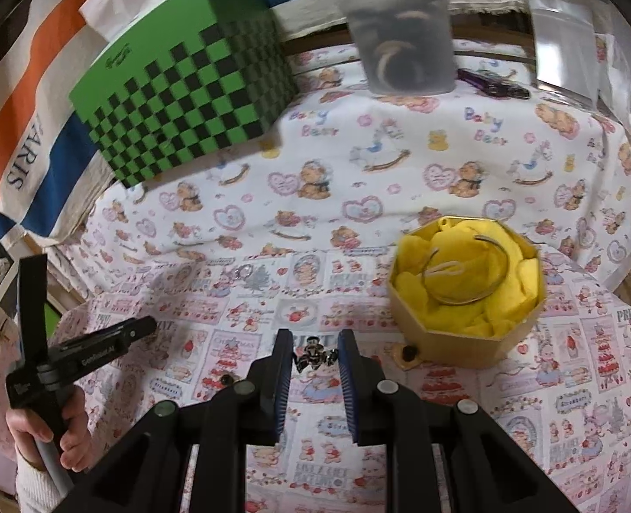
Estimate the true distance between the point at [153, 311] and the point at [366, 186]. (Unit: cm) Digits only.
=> 27.9
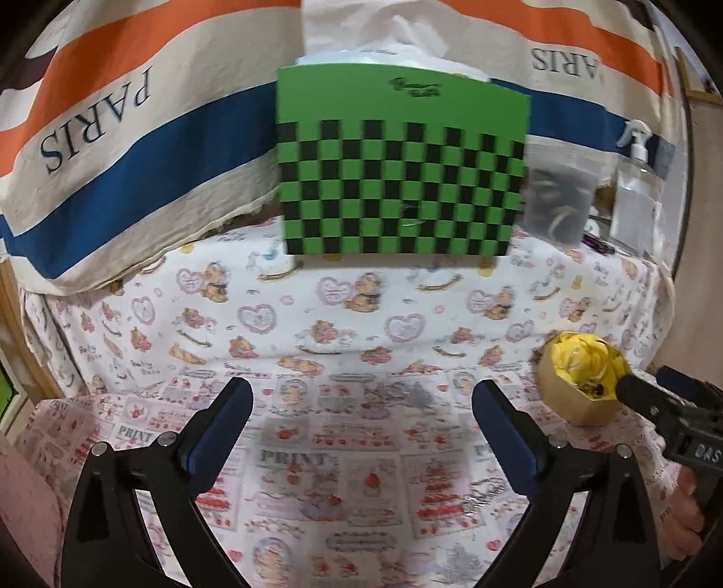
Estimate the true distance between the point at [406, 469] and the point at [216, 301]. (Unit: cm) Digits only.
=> 21.3
